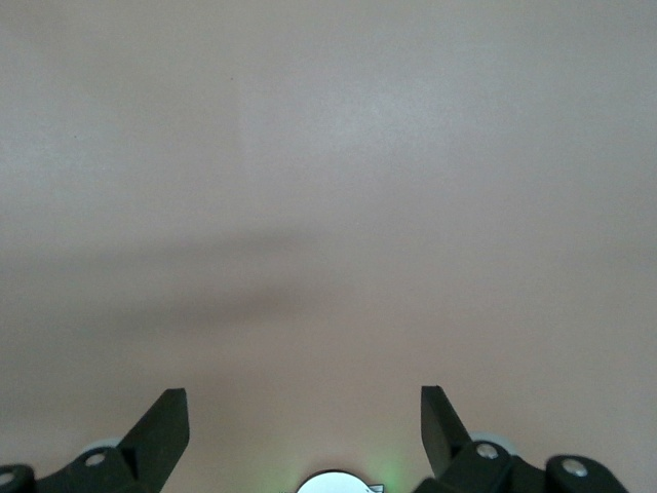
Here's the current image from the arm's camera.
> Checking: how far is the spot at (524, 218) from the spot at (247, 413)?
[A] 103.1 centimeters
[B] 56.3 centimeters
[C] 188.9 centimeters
B
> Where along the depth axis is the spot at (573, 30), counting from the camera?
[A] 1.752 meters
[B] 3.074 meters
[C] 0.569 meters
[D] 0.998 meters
C
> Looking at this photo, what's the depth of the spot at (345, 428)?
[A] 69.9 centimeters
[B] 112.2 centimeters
A
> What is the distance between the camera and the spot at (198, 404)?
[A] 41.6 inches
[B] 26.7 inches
B
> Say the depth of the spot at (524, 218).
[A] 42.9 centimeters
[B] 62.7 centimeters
B
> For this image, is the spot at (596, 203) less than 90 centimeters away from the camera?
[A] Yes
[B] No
A
